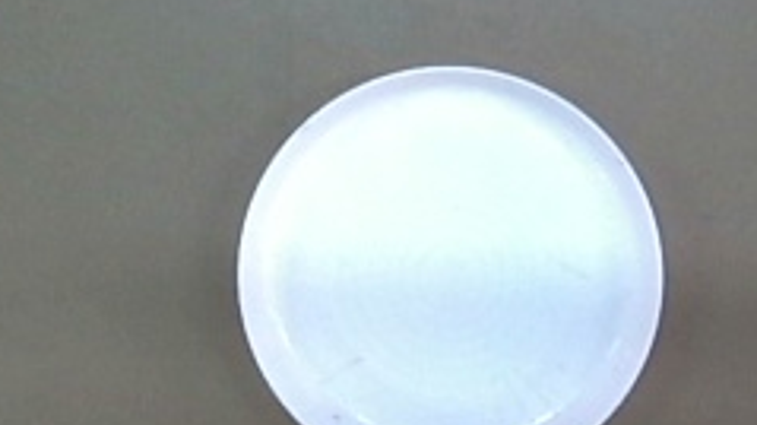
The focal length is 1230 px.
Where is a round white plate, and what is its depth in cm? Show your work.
Location: (451, 271)
Endpoints: (239, 275), (660, 275)
Size in pixels = 660 - 239 = 421 px
Actual size ≈ 18.3 cm
Depth = focal length × actual size / size in pixels = 1230 × 18.3 / 421 = 53.5 cm
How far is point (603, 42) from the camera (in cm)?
52.9
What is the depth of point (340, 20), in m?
0.52
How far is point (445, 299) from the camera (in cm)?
54.3
